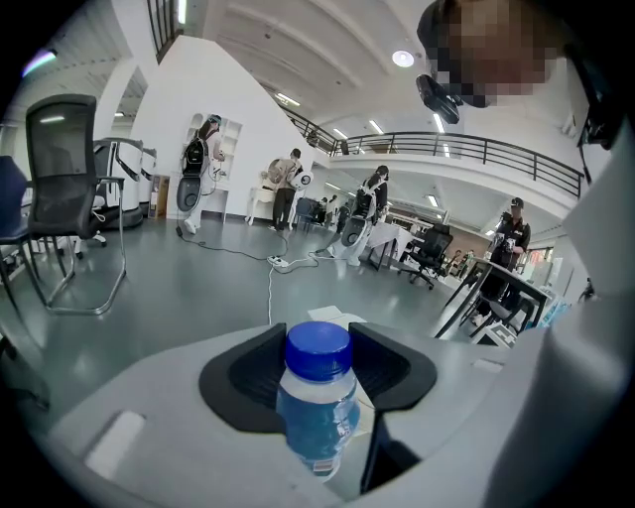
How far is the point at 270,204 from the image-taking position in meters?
3.35

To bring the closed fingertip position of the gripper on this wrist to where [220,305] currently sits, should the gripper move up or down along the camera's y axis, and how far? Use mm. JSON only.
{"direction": "down", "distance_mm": 266}

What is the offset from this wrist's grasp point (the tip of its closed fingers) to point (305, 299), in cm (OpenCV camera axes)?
(-9.2, 31.0, 98.4)

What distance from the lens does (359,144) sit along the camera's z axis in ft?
15.66

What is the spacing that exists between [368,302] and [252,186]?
304.3 cm

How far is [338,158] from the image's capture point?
5.08 metres

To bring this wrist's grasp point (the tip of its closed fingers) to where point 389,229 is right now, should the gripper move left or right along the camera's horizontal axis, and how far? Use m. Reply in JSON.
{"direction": "right", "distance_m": 1.033}

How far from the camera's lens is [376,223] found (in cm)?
209.8

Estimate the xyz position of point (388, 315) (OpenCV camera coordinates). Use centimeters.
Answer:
(62.2, 55.4, 116.0)

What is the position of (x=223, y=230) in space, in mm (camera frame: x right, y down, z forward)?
(-1391, -306, 2036)

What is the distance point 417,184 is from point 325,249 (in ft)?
13.85

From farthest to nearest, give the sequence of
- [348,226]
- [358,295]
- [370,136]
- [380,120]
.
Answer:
[380,120] → [370,136] → [348,226] → [358,295]

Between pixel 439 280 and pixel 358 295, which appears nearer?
pixel 358 295

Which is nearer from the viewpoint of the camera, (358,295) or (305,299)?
(305,299)

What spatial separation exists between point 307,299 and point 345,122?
29.051ft

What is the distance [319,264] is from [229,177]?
2.42 m

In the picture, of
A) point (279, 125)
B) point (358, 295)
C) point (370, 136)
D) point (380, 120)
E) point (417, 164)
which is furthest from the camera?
point (380, 120)

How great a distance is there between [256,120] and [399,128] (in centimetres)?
660.0

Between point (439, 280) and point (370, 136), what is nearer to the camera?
point (439, 280)

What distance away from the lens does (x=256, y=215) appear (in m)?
3.25

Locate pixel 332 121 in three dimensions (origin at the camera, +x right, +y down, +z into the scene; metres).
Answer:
(0.791, -6.159, 5.776)

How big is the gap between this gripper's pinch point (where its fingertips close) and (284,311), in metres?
0.89

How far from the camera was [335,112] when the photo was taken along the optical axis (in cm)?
541.2

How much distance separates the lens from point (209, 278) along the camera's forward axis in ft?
3.13

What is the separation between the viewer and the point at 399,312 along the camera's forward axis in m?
1.25

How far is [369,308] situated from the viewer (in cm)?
120.2

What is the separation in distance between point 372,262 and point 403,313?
1.35 metres
